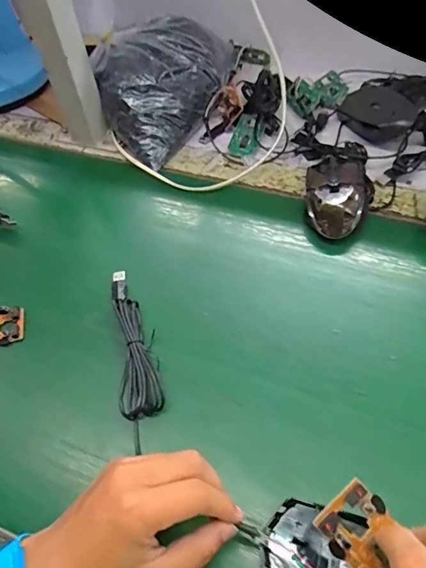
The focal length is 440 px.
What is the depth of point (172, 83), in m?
0.545
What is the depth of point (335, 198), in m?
0.448
